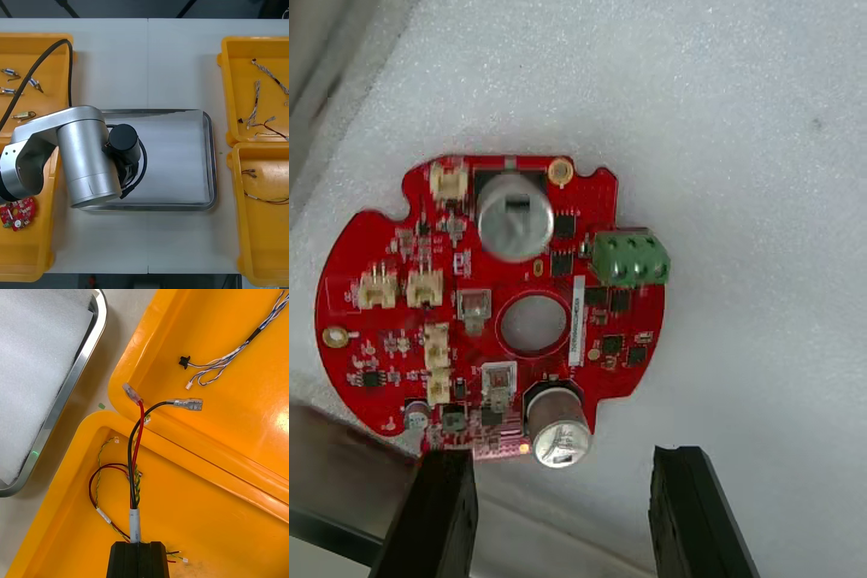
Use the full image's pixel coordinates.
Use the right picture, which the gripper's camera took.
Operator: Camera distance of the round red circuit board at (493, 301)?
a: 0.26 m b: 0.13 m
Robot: b
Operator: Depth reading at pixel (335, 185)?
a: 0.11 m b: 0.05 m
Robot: a
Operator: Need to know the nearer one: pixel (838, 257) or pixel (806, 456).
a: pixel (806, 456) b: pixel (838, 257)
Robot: b
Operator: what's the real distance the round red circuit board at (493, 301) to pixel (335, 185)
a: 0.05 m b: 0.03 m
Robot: a
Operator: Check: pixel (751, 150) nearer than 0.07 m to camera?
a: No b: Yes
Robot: a
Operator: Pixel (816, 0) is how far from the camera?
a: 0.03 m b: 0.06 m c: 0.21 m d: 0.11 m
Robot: d
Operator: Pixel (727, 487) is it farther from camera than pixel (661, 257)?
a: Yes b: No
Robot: a
